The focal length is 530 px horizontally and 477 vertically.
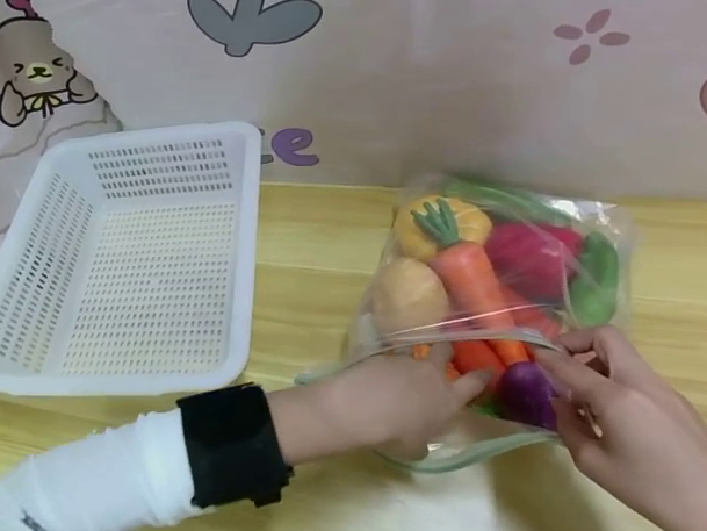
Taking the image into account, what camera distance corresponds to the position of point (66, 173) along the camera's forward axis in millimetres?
577

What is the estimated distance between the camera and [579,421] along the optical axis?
0.352 m

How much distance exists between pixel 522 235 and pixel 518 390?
149 millimetres

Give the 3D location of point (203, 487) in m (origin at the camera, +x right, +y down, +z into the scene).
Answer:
(-0.081, 0.134, 0.286)

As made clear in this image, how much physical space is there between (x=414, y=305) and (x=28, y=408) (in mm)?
398

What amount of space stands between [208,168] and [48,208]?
19.5 cm

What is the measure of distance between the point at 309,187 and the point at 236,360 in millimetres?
314

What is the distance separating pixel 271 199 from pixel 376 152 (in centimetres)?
15.3

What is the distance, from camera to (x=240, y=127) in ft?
1.908

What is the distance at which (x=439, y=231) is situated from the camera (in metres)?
0.523

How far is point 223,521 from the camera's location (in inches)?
17.23

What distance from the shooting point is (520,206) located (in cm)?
57.3

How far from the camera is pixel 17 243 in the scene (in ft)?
1.614

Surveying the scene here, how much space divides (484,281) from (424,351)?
0.385 feet

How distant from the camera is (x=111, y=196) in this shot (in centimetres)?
63.1

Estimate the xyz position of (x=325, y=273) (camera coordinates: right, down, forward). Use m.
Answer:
(-0.031, 0.009, 0.590)

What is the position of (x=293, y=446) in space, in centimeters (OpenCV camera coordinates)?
(-3.5, 11.5, 31.1)

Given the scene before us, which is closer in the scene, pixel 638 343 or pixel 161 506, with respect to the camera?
pixel 161 506

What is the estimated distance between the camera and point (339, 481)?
45.5 cm
